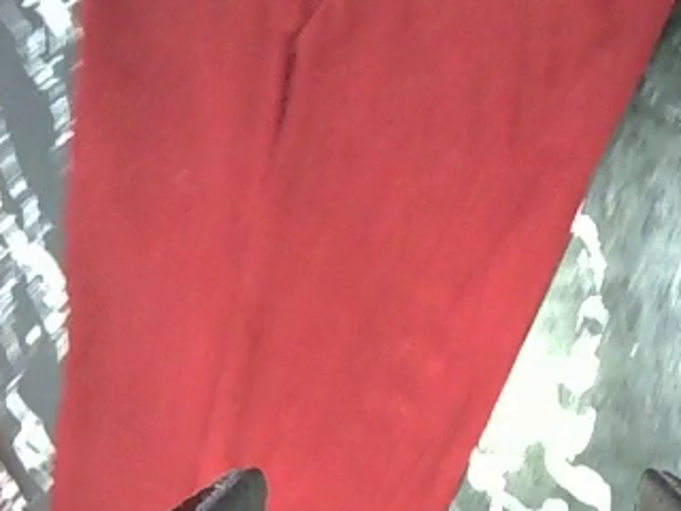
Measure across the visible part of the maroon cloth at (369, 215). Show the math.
Actual span ≈ 22.5 cm
Endpoints: (77, 83), (541, 293)
Span in pixels = √((541 - 77)² + (293 - 83)²) = 509 px
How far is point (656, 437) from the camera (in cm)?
35.7
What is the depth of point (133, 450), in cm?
46.1
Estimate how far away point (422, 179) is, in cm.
33.3
